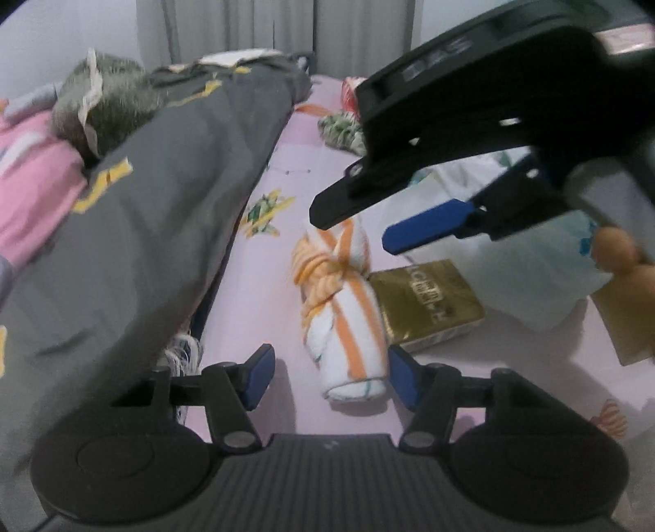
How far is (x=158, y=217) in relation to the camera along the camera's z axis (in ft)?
0.65

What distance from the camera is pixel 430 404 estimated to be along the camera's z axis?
0.07 metres

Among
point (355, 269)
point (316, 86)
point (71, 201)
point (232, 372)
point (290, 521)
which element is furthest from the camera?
point (316, 86)

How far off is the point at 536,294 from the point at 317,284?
14.5 centimetres

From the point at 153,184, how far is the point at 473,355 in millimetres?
276

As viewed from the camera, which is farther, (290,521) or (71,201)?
(71,201)

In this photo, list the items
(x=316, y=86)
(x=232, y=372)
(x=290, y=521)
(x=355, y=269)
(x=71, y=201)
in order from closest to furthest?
(x=290, y=521) < (x=232, y=372) < (x=355, y=269) < (x=71, y=201) < (x=316, y=86)

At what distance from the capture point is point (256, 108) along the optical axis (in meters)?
0.36

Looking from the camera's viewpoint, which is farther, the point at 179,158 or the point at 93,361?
the point at 179,158

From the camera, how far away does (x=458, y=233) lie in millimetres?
145

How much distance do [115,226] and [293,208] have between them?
0.511 feet

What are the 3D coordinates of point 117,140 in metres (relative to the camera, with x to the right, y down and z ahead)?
(-0.312, -0.203, 0.334)

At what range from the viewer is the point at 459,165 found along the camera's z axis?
0.720ft

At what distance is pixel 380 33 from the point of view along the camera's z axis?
170.9 centimetres

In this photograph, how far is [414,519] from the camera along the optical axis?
0.04 meters

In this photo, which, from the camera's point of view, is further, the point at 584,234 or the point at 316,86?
the point at 316,86

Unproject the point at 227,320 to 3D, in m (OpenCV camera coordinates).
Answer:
(-0.070, 0.028, 0.201)

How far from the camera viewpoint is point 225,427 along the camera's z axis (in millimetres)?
65

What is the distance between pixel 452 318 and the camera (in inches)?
7.22

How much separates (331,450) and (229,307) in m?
0.17

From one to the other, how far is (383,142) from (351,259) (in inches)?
4.01

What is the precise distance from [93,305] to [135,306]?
0.03m

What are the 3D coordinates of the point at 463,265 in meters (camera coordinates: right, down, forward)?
(0.096, -0.010, 0.208)
